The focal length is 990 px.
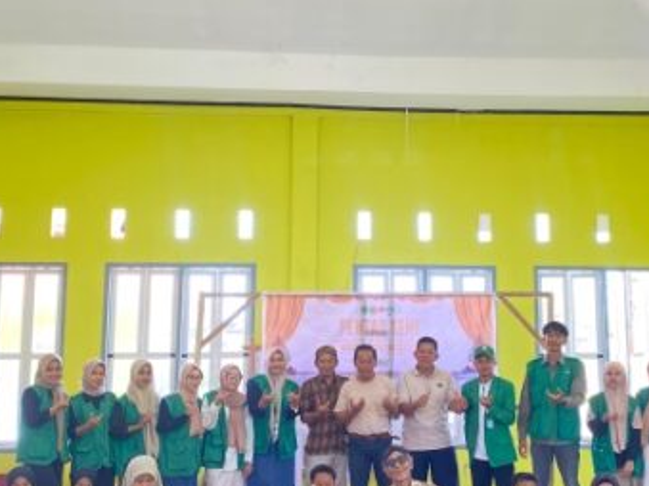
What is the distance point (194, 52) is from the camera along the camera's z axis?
32.0ft

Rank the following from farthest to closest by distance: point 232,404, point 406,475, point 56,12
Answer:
point 56,12 > point 232,404 > point 406,475

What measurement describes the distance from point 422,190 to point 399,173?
1.01 ft

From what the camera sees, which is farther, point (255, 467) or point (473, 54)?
point (473, 54)

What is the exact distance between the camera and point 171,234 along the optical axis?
1041cm

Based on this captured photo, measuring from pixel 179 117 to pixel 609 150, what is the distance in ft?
15.3

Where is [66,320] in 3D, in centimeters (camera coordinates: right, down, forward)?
(-264, 79, 1029)

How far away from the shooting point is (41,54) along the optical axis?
32.0 ft

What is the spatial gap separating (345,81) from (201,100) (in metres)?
1.59

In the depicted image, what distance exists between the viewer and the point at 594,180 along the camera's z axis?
10.6 m

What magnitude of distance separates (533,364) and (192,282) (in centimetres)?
434

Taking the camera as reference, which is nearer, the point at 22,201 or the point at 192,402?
the point at 192,402

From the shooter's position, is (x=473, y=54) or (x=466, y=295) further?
(x=473, y=54)

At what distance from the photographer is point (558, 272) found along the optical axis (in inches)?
413

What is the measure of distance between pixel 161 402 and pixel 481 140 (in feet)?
16.8

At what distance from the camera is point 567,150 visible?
1063 centimetres

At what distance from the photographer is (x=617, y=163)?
10.6 metres

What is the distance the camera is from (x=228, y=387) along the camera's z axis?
23.7 feet

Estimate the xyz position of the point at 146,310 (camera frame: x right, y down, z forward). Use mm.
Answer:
(-1836, 703, 10372)

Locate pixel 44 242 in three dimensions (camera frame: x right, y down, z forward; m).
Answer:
(-2.88, -0.01, 10.39)

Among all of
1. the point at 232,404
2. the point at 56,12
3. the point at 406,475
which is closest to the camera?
the point at 406,475

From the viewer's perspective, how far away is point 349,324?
8298 millimetres

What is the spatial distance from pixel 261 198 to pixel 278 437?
3655 millimetres
